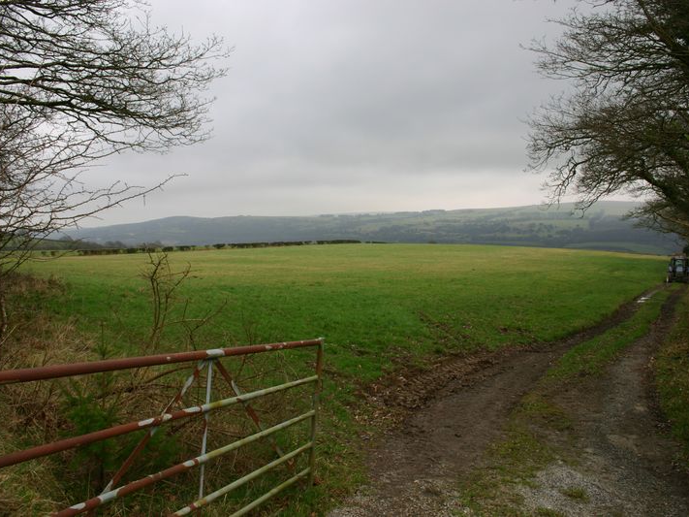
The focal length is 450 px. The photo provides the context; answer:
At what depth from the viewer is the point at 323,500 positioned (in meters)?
5.75

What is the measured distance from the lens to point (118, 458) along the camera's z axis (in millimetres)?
4361

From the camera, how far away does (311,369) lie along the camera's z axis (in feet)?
40.1

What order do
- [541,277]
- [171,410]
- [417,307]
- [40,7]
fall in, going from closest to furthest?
[171,410]
[40,7]
[417,307]
[541,277]

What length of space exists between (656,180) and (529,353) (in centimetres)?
884

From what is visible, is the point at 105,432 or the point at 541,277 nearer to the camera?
the point at 105,432

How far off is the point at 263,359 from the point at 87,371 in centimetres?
402

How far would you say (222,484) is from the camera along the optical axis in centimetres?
522

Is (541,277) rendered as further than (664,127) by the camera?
Yes

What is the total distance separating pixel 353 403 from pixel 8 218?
7.35 metres

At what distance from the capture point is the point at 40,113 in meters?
6.84

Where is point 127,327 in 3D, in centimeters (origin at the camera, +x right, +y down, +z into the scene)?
(-635, 202, 1357)

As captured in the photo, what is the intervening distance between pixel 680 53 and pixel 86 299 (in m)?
18.3

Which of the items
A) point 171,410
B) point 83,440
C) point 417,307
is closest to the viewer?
point 83,440

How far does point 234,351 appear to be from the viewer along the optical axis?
4.25 metres

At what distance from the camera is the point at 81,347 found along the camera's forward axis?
9867 millimetres

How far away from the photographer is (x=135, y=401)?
210 inches

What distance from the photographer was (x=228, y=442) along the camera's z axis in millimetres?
5624

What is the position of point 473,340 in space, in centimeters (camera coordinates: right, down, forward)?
(485, 310, 1690)

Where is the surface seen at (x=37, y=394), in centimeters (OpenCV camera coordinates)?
(-360, 159, 547)

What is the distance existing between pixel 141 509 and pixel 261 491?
4.64 feet

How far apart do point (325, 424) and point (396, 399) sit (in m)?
2.79
